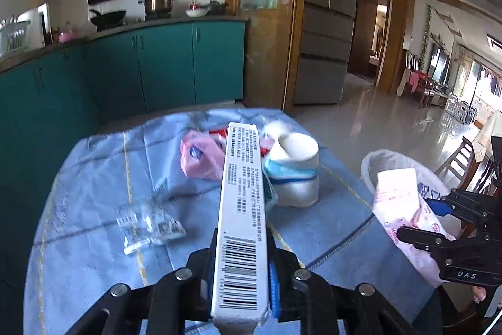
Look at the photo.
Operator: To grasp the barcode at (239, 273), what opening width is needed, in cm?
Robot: 1.4 cm.
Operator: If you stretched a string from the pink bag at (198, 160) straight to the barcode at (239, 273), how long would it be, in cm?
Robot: 21.6 cm.
